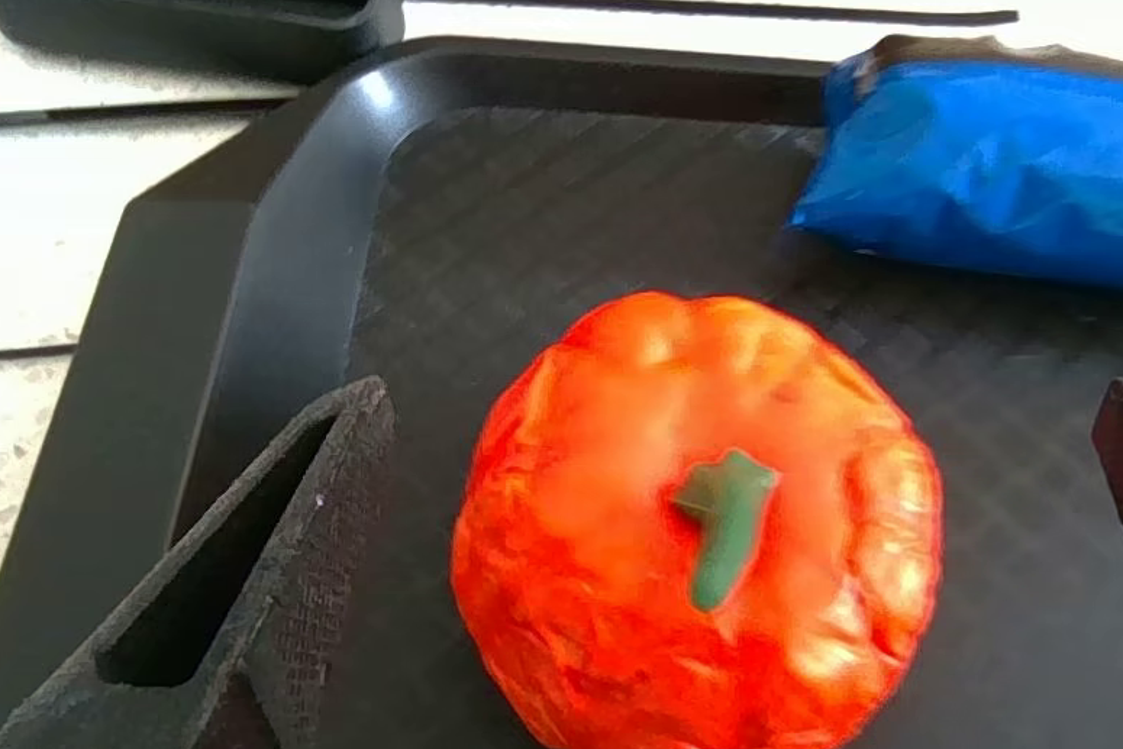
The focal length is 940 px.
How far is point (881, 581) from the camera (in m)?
0.14
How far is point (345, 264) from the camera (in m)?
0.21
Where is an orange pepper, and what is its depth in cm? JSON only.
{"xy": [697, 541], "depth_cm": 12.9}
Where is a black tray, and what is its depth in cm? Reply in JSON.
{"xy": [219, 244], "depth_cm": 18.4}
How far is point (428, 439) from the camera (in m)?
0.20
